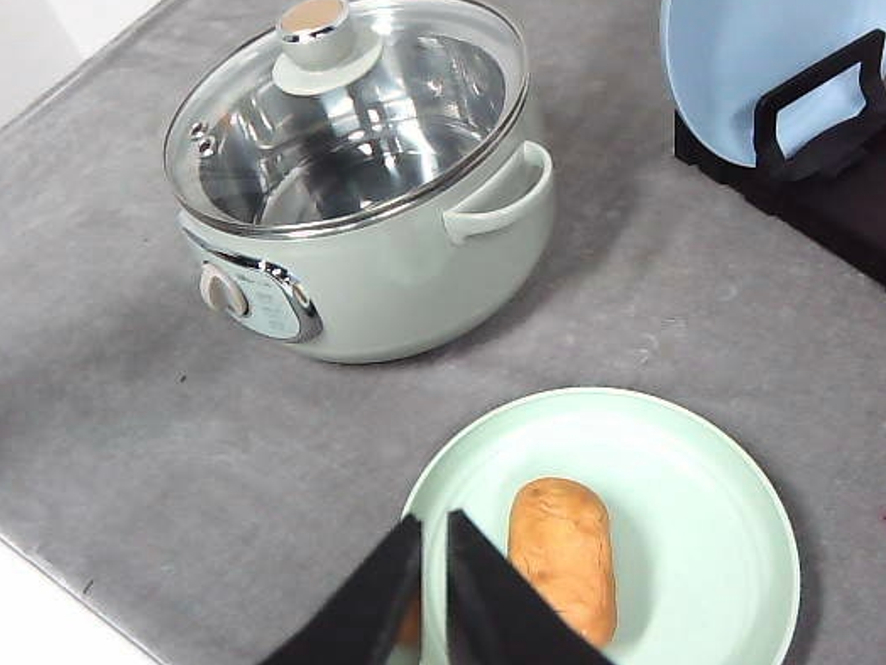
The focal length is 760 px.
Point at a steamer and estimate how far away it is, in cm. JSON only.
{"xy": [386, 281], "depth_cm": 44.3}
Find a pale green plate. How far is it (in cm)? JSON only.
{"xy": [689, 461], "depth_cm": 41.8}
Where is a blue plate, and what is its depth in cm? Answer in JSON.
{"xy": [782, 27], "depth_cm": 51.4}
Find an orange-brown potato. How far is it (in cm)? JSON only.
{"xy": [565, 557], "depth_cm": 35.8}
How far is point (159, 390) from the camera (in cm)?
56.2
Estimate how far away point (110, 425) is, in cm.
55.2
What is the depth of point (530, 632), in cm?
8.6
